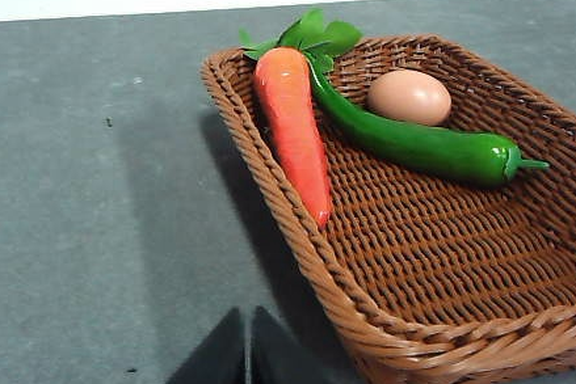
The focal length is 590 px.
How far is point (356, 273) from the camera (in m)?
0.31
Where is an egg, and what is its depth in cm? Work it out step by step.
Location: (400, 95)
Edges: (368, 88), (450, 103)
Apparent size = sqrt((450 - 368)^2 + (103 - 88)^2) = 83 px
True size: about 5.8 cm
Distance from the camera = focal length * true size / apparent size = 590 * 5.8 / 83 = 41.2 cm
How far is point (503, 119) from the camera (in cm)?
38.6
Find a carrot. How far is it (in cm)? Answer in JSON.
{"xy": [281, 75], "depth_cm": 39.1}
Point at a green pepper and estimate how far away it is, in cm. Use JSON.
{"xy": [479, 159], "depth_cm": 35.0}
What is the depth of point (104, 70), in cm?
57.0
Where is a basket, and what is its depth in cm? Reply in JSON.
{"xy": [455, 290], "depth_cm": 29.8}
